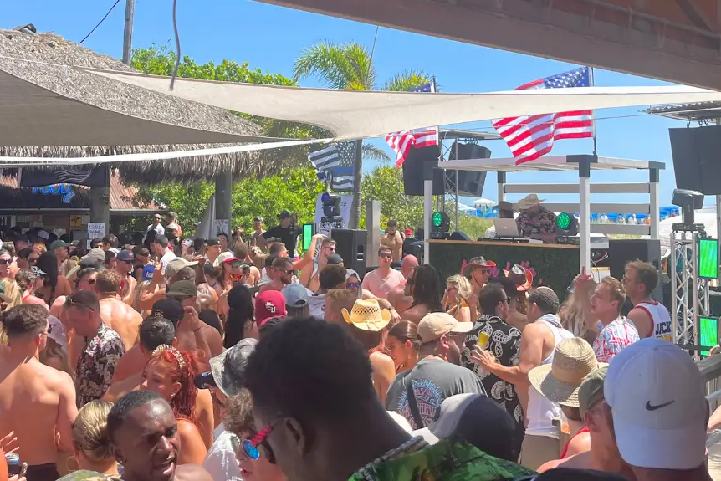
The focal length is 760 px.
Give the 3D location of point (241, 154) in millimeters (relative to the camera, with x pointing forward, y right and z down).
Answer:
(15038, -2358, -1706)

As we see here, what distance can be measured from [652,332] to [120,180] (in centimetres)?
1260

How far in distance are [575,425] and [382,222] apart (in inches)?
893

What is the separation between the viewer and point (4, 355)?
3.73 metres

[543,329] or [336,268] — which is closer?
[543,329]

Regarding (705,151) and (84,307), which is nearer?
(84,307)

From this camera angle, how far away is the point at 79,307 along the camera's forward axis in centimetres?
432

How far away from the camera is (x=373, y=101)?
18.4 ft

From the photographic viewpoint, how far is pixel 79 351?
185 inches

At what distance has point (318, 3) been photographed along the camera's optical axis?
2073mm

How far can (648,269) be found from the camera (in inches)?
204

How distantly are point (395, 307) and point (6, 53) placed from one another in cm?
731

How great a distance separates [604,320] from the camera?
4.77m

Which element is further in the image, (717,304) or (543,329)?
(717,304)

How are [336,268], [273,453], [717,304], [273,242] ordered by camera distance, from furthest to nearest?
[717,304], [273,242], [336,268], [273,453]

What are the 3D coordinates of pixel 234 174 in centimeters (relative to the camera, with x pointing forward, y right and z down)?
(1610, -266, -140)

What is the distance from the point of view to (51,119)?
5264 mm

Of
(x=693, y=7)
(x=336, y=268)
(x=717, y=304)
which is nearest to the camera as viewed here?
(x=693, y=7)

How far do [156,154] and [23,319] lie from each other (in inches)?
156

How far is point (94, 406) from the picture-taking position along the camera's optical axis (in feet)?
8.23

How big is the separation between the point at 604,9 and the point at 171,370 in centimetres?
221

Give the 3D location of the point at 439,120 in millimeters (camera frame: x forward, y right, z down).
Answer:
(6328, 656, -995)

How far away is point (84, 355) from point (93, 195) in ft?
34.9
